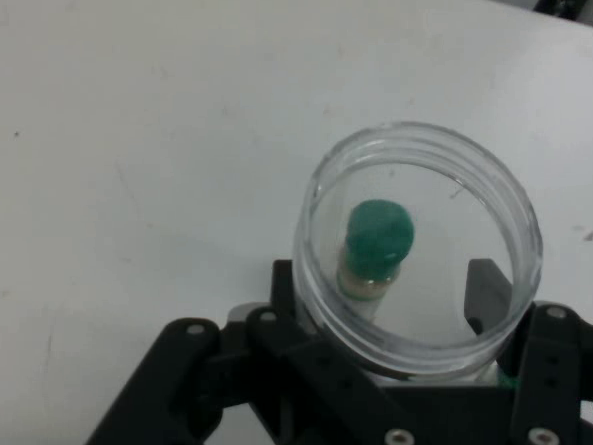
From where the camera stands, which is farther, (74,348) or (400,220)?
(74,348)

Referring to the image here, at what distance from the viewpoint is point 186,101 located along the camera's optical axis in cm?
48.9

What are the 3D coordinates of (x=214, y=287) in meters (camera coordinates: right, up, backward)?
(-0.054, -0.043, -0.396)

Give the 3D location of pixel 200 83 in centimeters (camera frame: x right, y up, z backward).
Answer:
(-8.0, 11.6, -50.3)

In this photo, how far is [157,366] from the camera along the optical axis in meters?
0.124

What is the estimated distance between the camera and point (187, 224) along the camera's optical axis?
421 mm

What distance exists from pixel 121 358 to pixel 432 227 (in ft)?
0.764

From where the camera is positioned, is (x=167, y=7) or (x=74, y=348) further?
(x=167, y=7)

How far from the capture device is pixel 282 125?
48.7cm

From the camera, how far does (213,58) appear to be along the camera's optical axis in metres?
0.522

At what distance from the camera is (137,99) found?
48.4 centimetres

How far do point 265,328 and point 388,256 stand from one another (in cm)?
17.4

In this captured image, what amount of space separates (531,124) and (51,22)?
422 mm

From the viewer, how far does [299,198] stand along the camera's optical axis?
17.57 inches

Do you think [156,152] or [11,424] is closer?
[11,424]

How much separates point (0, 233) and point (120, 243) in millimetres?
77

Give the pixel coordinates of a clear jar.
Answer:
(423, 252)

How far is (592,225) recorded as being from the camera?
466mm
